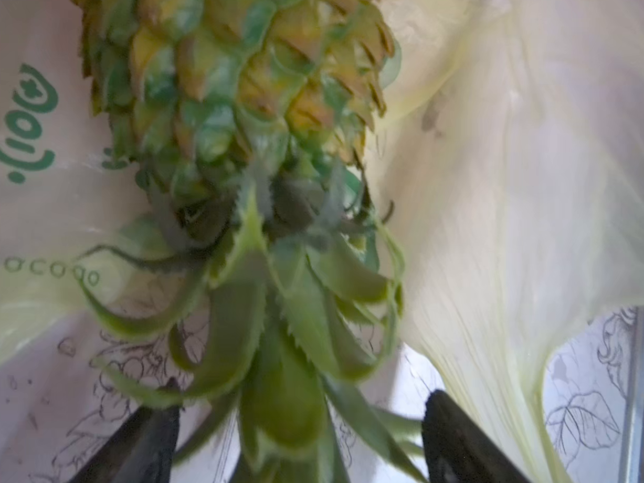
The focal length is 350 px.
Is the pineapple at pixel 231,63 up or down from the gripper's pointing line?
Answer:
Up
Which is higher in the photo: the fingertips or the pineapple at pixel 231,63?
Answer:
The pineapple at pixel 231,63
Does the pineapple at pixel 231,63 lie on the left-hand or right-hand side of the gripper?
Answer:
Left
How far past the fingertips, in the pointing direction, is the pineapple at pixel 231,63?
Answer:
Around 0.029 meters
